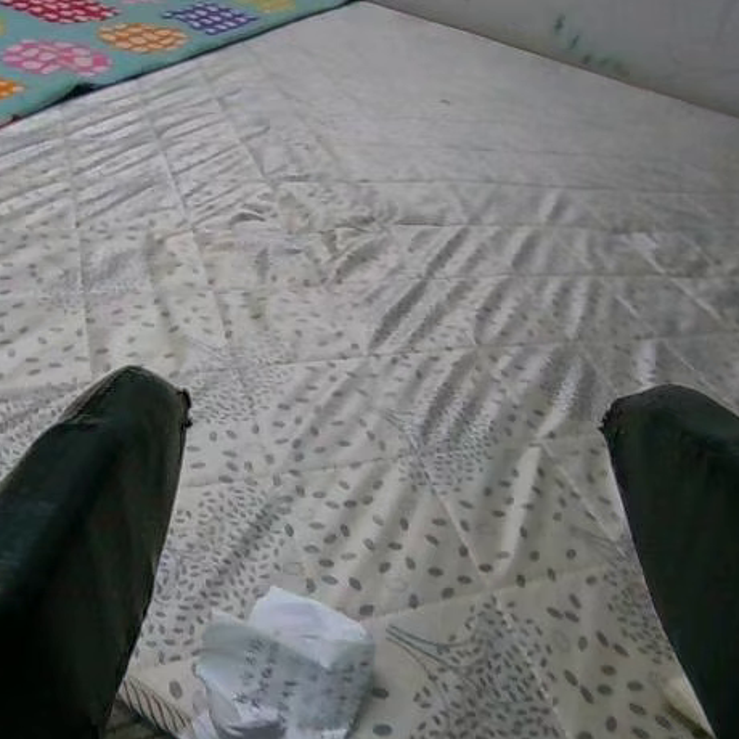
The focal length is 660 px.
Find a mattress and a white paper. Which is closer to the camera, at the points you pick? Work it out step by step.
Mattress: pixel (405, 241), depth ≈ 62.8 cm
White paper: pixel (285, 672), depth ≈ 28.5 cm
Comparison: 28.5 < 62.8
Closer to the camera: white paper
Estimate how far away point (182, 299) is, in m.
0.51
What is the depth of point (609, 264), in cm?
66.7
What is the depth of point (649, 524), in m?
0.09
